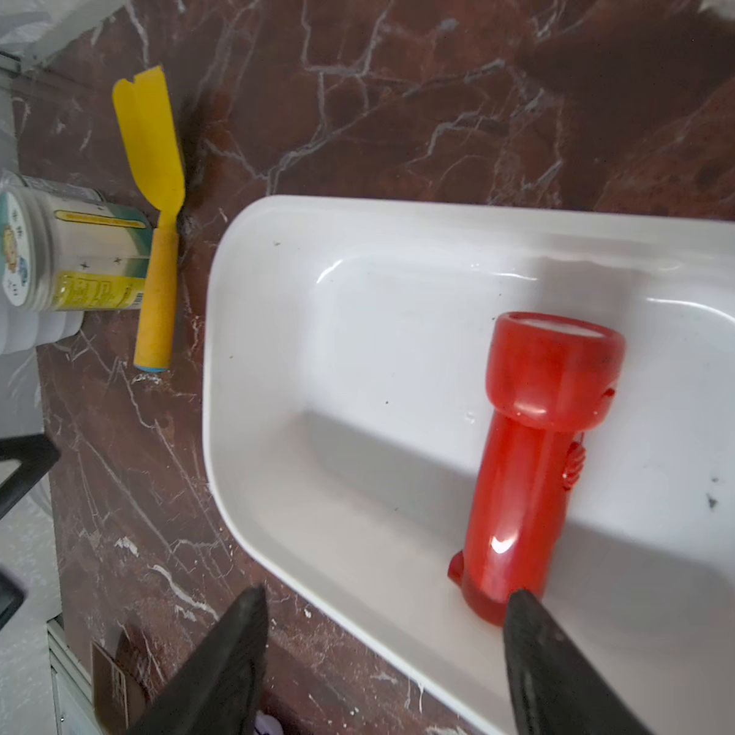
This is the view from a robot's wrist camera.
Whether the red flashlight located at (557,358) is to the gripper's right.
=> yes
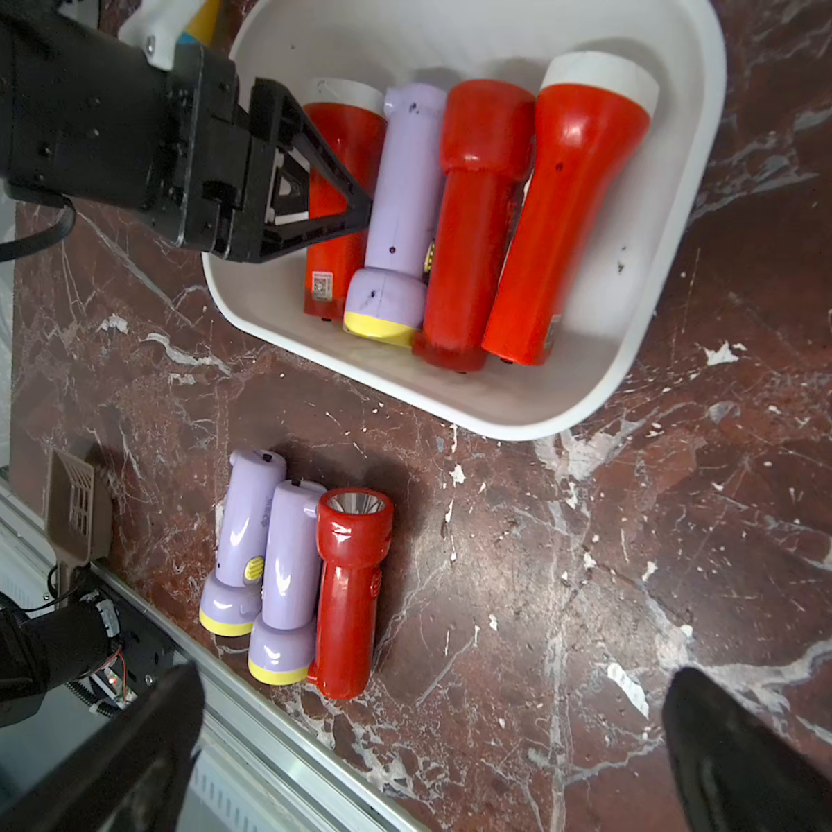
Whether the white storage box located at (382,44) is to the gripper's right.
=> no
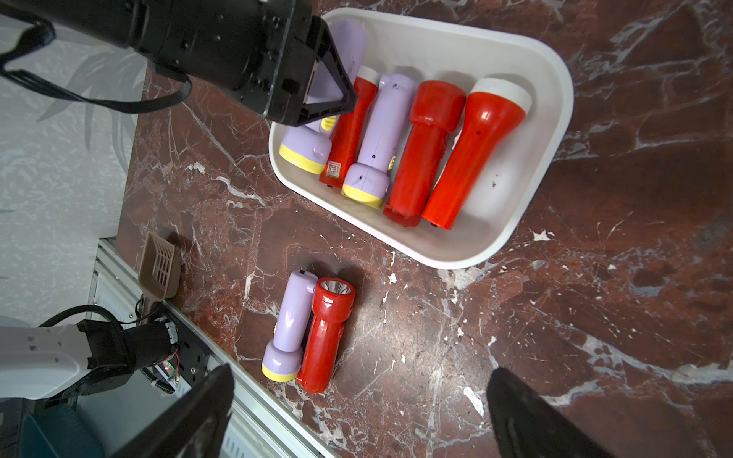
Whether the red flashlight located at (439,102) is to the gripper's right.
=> yes
